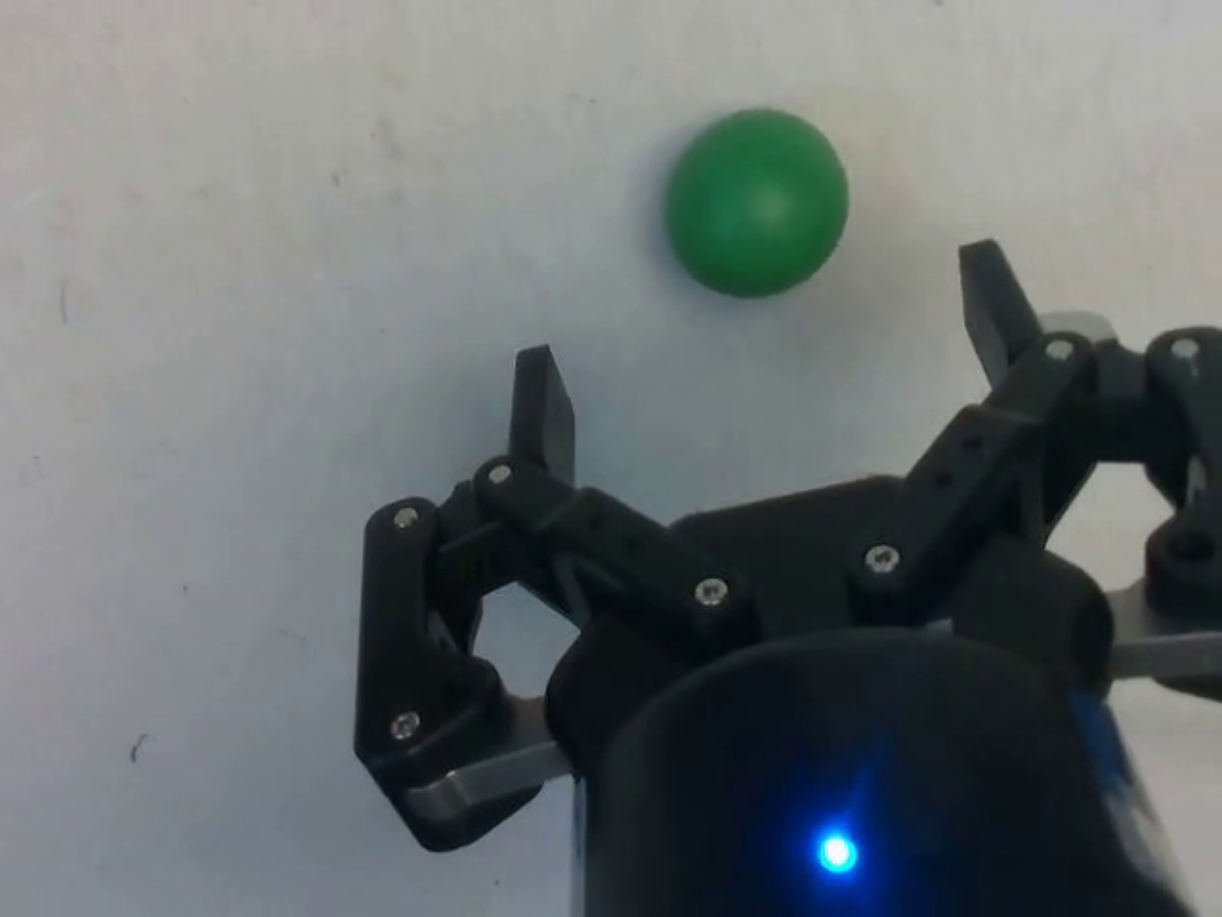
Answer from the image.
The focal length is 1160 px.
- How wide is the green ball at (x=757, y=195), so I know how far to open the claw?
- 44 mm.
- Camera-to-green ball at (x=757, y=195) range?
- 265 mm.
